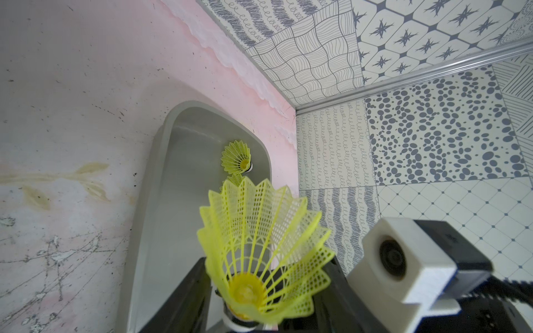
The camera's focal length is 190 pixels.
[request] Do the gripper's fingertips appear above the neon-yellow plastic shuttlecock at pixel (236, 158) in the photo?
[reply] No
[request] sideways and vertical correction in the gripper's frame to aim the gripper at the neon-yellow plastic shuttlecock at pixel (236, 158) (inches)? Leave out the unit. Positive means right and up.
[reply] -2.1, -3.1
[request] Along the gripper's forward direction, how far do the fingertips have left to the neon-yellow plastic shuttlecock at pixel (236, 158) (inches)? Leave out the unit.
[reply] 11.1
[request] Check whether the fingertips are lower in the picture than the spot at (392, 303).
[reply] No
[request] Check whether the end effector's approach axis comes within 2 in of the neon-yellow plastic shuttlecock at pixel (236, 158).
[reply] No
